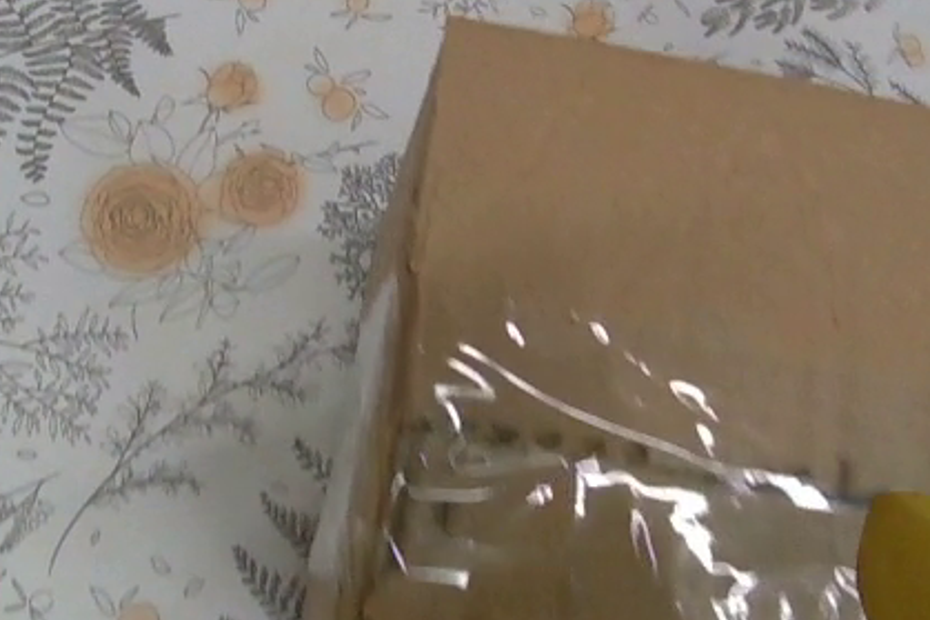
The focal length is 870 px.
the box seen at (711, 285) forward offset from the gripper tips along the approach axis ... 50 mm
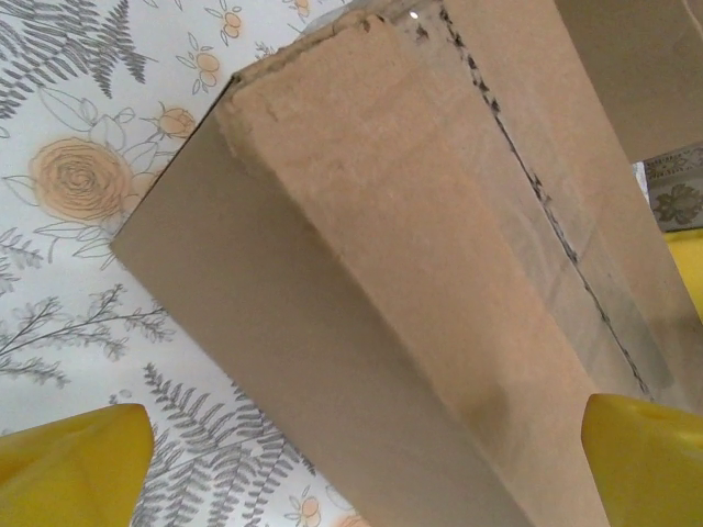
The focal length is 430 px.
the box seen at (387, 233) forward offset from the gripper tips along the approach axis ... 13 mm
